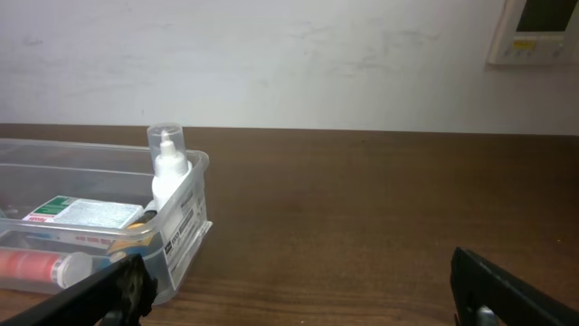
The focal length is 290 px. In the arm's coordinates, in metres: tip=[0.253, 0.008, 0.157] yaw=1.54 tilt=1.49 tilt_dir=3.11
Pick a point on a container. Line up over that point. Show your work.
Container: pixel (49, 168)
Where the gripper would land: below the image
Offset right in the image ≈ -0.299 m
Offset up in the image ≈ 0.244 m
Image right, in the arm's axes = (cos(yaw), sin(yaw)) = (cos(1.54), sin(1.54)) = (0.031, 1.000)
Image up, in the arm's axes = (-sin(yaw), cos(yaw)) = (-1.000, 0.031)
Move = offset right × image right + offset up × image up = -0.299 × (0.031, 1.000) + 0.244 × (-1.000, 0.031) = (-0.253, -0.291) m
Goal = tip + move = (0.253, 0.008) + (-0.253, -0.291) = (0.000, -0.283) m
Distance to move = √((-0.253)² + (-0.291)²) = 0.386 m
Lined up to begin with (within 0.02 m)? 0.386 ≥ 0.02, so no
